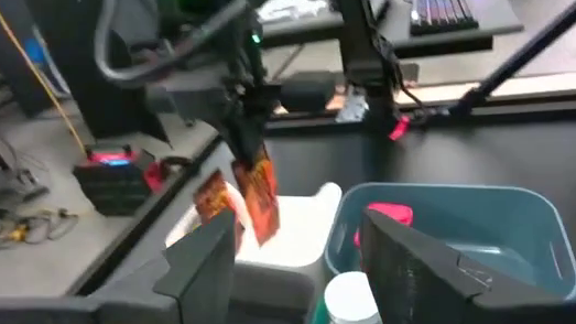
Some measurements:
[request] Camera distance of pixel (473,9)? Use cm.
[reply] 101.8 centimeters
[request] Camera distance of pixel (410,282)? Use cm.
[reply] 7.7 centimeters
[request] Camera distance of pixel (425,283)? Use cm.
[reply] 7.1 centimeters
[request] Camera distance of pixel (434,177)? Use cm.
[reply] 55.4 centimeters
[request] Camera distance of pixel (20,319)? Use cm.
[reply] 3.4 centimeters
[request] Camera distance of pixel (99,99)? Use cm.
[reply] 304.3 centimeters
